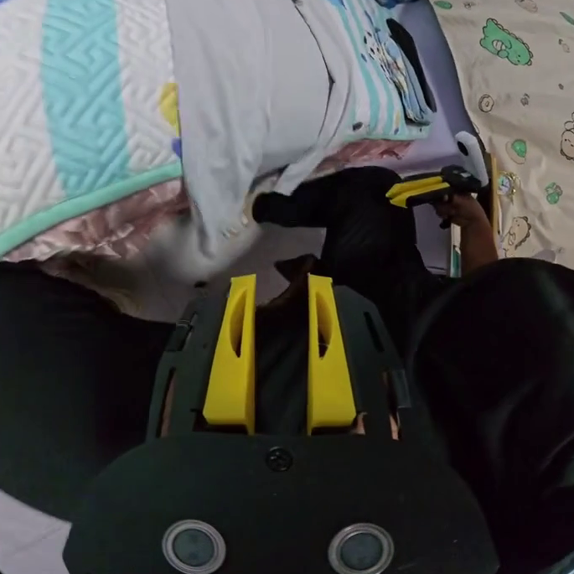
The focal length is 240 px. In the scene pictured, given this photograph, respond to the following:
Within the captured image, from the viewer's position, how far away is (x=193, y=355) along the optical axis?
7.9 cm

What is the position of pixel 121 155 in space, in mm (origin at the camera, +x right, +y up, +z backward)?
(-144, 113, -155)

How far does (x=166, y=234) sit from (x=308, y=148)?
51.8 cm

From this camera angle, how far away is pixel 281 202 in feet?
2.294

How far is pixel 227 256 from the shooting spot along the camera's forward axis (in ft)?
2.817

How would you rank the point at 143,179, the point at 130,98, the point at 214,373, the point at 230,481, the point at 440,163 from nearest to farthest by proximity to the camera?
the point at 230,481 → the point at 214,373 → the point at 130,98 → the point at 143,179 → the point at 440,163

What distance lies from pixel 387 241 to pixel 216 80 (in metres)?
0.396

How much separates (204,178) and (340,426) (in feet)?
0.904

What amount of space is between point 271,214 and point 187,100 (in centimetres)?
59.2

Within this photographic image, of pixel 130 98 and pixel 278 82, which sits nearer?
pixel 130 98

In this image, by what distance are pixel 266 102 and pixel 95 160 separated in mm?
207

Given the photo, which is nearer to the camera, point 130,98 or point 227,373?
point 227,373

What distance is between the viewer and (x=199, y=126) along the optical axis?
7.78 inches

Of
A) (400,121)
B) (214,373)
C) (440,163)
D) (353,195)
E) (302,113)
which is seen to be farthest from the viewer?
(440,163)

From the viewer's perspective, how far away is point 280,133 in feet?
0.967

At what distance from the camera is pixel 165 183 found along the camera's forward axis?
22.1cm

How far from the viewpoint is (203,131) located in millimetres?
204

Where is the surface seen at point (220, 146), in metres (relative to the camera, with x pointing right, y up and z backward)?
(-0.075, 0.158, -0.232)

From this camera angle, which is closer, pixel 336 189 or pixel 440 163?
pixel 336 189

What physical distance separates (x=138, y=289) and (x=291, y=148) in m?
0.606

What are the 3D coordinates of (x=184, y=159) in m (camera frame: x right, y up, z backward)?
(-0.108, 0.133, -0.212)

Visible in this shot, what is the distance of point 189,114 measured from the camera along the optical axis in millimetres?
181

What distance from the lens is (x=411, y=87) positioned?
593 millimetres
